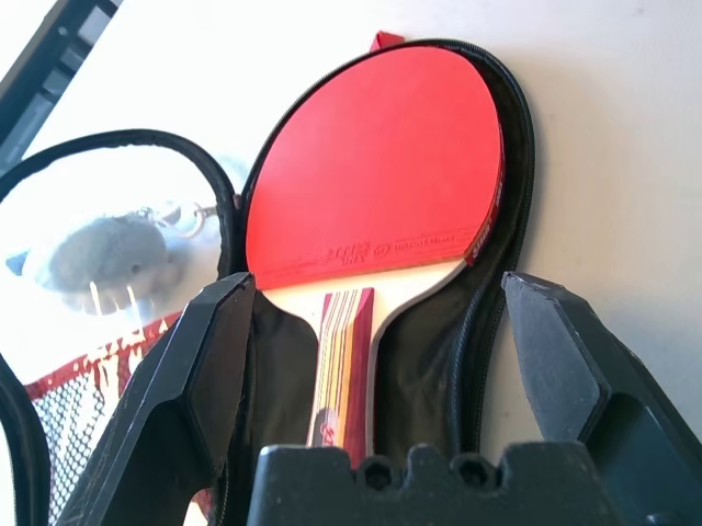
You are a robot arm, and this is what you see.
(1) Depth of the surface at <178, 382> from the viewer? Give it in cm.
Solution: Approximately 7.6 cm.
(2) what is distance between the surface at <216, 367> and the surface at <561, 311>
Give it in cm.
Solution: It's about 7.6 cm.
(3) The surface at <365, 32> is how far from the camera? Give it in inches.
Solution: 11.7 in, roughly.
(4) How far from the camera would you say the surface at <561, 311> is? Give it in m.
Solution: I'd say 0.096 m.
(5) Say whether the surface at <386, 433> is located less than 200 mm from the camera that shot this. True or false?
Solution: true
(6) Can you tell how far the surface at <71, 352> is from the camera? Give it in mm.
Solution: The surface at <71, 352> sits about 327 mm away.
